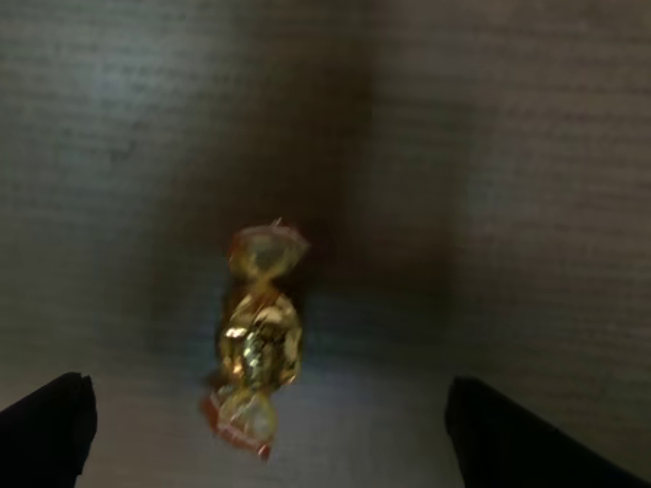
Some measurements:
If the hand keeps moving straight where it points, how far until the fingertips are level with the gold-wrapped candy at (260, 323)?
1.2 centimeters.
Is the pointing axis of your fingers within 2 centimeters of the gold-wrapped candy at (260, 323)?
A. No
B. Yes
B
